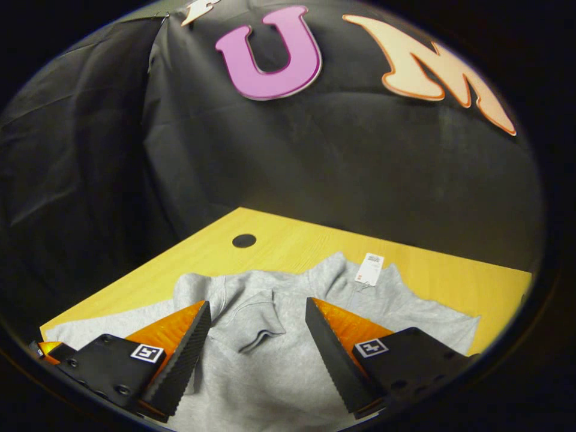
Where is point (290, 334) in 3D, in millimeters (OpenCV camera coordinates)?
(11, 185, 220)

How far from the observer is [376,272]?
0.323 metres

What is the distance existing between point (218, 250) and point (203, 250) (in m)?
0.039

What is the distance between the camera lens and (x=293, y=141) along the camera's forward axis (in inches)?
16.46

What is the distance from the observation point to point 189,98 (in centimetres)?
45.0

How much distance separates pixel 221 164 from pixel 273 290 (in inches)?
17.93

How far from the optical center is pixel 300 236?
18.21 inches

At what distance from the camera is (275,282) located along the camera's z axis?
0.304m

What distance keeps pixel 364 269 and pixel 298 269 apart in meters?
0.129

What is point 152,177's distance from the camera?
0.638 meters

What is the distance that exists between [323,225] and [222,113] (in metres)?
0.449

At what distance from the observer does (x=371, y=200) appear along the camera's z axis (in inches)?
16.06

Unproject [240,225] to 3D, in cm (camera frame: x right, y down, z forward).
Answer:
(-13.1, 3.1, 52.5)

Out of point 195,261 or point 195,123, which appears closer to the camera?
point 195,261

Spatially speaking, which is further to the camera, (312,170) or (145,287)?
(312,170)

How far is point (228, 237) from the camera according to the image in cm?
47.0

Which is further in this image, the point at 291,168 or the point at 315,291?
the point at 291,168
